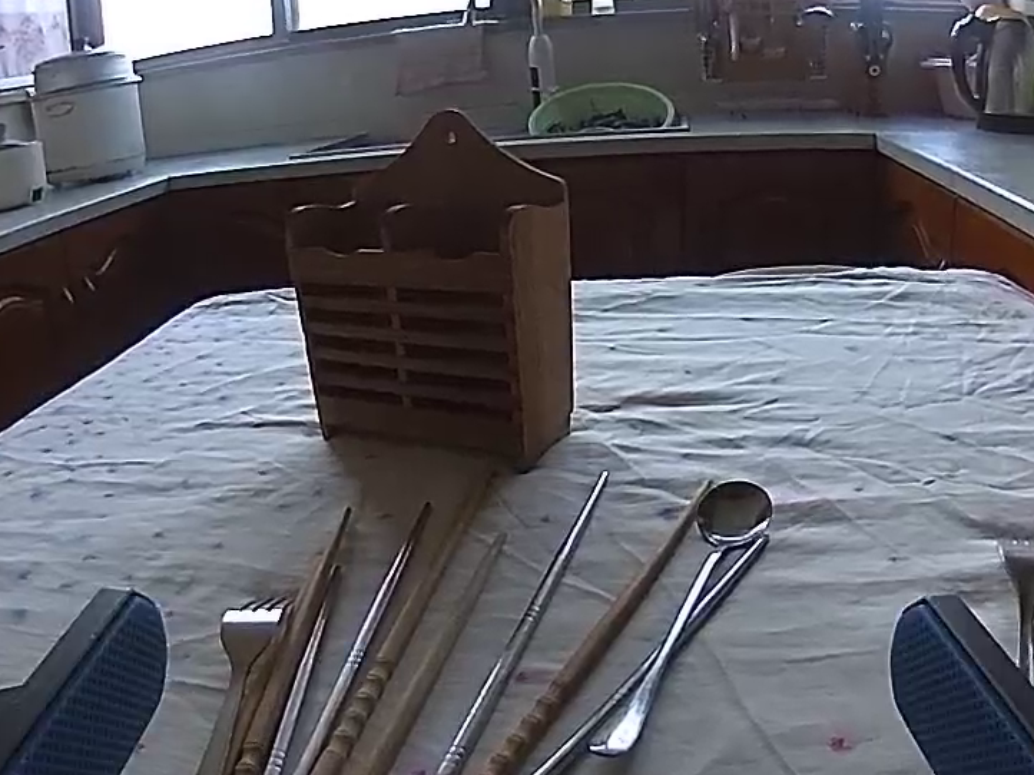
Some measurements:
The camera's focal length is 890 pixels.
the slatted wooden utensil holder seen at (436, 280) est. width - 15.7 cm
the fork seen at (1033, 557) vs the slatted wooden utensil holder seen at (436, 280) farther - The slatted wooden utensil holder
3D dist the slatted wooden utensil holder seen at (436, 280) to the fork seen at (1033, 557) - 31.7 cm
